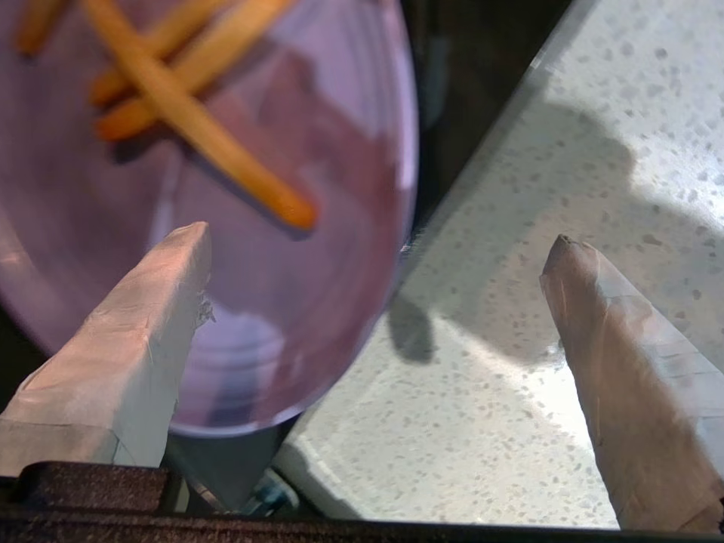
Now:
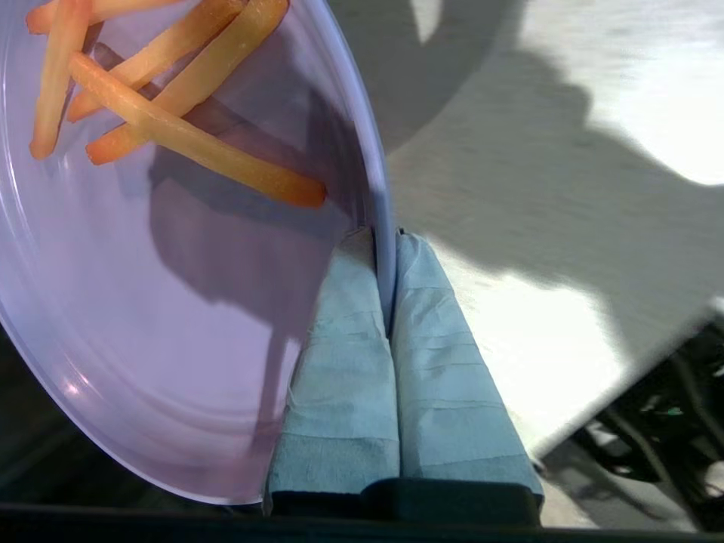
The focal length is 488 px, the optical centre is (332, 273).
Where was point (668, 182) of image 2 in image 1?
out of view
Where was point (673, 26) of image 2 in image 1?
out of view
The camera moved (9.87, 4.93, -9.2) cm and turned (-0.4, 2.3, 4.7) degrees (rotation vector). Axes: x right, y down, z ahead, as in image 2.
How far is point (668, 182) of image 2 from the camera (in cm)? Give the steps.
Same point in image 1: out of view, so can't triangulate
Depth ~ 19.3 cm
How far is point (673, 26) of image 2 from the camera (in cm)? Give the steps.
Same point in image 1: out of view, so can't triangulate
Depth ~ 17.4 cm
